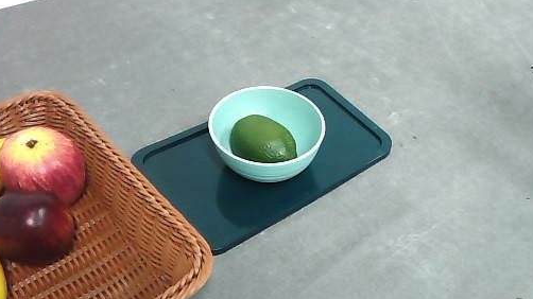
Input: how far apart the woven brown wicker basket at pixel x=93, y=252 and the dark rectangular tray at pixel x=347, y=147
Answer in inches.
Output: Approx. 11 in
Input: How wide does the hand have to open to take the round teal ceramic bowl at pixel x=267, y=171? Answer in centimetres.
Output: Approx. 12 cm
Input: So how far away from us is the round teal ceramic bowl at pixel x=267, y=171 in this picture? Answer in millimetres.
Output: Approx. 482 mm
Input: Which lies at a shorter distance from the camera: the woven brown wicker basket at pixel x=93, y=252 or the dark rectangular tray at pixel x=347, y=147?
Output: The woven brown wicker basket
